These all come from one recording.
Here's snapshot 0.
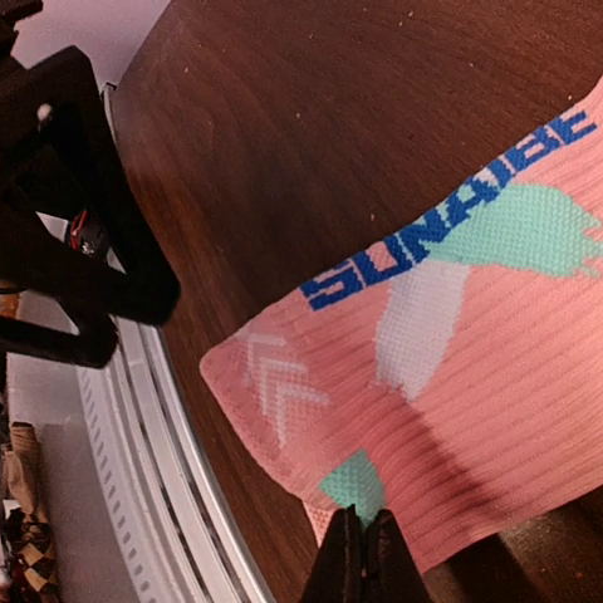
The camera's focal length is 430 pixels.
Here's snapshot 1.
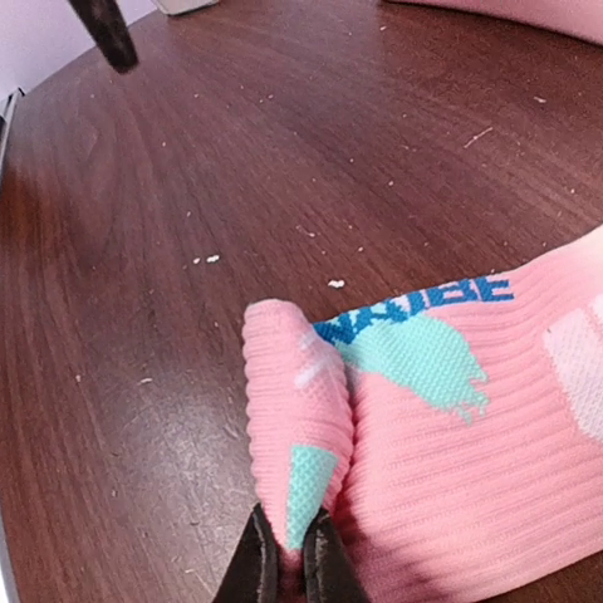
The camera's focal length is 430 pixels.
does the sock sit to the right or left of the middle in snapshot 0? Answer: Right
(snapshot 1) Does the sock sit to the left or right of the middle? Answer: Right
